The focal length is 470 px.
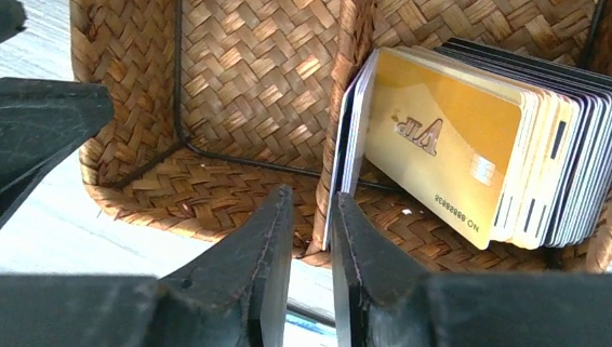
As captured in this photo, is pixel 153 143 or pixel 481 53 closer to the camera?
pixel 481 53

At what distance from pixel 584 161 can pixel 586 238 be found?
0.094 ft

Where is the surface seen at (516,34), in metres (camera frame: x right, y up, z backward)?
(0.092, 0.061, -0.197)

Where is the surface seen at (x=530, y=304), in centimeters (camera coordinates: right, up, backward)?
(1.6, -0.9, -3.4)

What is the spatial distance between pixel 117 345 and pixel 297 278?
0.25 metres

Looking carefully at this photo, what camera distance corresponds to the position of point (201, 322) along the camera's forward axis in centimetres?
4.7

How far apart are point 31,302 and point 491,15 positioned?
0.21 meters

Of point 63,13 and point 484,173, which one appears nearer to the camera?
point 484,173

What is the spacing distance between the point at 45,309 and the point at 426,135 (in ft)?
0.54

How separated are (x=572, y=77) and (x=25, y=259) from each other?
340mm

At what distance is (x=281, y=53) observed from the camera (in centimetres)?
22.6

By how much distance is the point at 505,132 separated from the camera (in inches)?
5.89

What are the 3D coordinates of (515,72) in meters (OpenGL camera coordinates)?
(0.076, 0.036, -0.164)

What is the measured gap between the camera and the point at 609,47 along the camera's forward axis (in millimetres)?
169

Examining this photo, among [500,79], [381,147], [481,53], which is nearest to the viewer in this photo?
[500,79]

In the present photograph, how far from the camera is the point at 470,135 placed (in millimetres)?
162

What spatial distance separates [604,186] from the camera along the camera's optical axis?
0.15 m

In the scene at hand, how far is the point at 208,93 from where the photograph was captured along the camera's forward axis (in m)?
0.24

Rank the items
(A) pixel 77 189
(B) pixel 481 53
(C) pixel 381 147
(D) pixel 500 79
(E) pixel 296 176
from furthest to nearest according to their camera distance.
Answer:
(A) pixel 77 189 > (E) pixel 296 176 > (C) pixel 381 147 > (B) pixel 481 53 > (D) pixel 500 79

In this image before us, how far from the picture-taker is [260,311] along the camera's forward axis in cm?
8.1

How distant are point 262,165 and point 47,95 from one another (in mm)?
131

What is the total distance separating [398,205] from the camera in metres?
0.21

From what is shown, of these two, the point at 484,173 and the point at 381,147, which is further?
the point at 381,147
